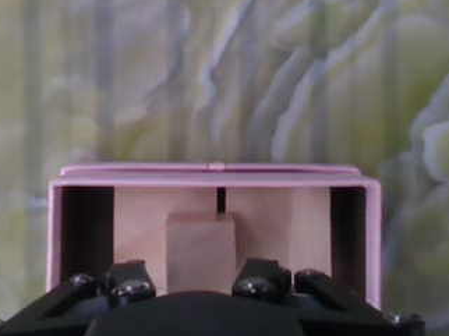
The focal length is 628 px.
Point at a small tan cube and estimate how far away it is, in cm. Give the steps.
Position in the image: (202, 250)
Opposite edges: (166, 253), (234, 253)
Size in pixels = 234 − 166 = 68 px
Physical size ≈ 2.9 cm
Distance from the camera = focal length × physical size ÷ size in pixels = 628 × 2.9 ÷ 68 = 26.8 cm
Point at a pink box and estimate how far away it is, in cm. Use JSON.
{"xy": [209, 181], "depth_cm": 27.8}
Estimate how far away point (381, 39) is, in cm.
35.1
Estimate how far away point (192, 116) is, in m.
0.349
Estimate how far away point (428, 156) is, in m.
0.351
